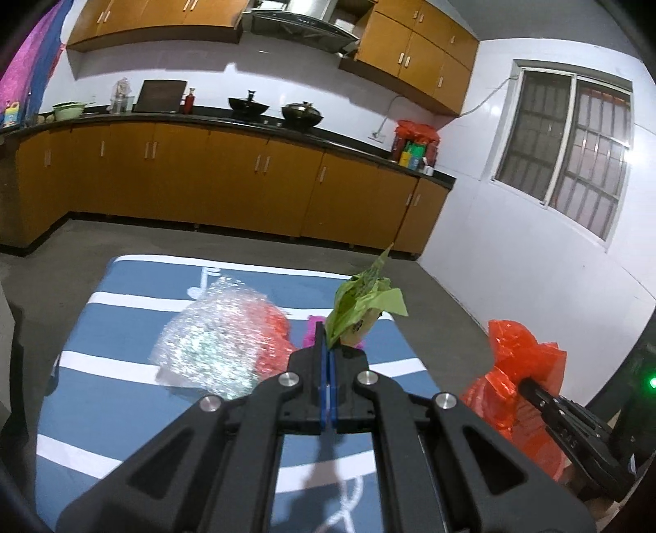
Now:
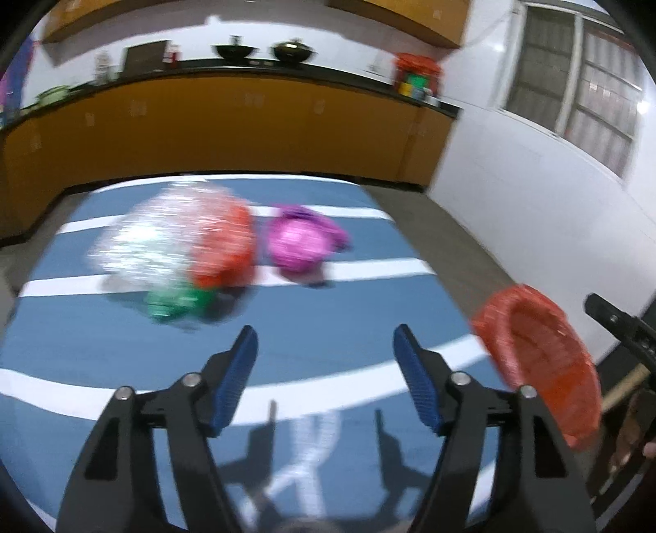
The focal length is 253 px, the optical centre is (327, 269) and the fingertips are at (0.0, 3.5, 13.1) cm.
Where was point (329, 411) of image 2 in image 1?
[356, 477]
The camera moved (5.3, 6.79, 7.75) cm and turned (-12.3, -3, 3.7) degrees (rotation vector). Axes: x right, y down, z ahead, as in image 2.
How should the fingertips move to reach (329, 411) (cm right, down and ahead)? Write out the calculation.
Same point in image 1: (356, 477)
Lens distortion: too large to triangulate
Depth by eye ≈ 15.1 cm
Right of the camera ≈ 0.2 cm
Down from the camera ≈ 9.6 cm
From the fingertips = (right, down, depth) − fingertips = (0.2, 9.6, 15.1) − (0.0, 3.5, 13.1) = (0.2, 6.1, 2.0) cm
Would the fingertips close on that exact spot? no
